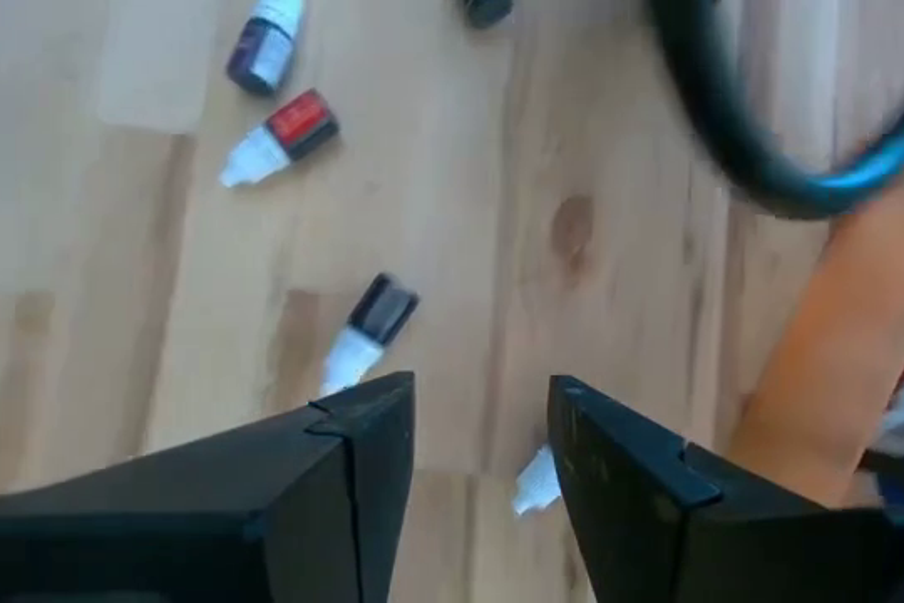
I'm curious how wide the cap at (x=256, y=159) is. Report lengths in centimetres. Number only.
1.5
How long is the cap at (x=256, y=159) please? Report lengths in centimetres. Number only.
2.4
How far from the camera would you say the cap at (x=256, y=159) is? Report lengths in centimetres. Number only.
20.0
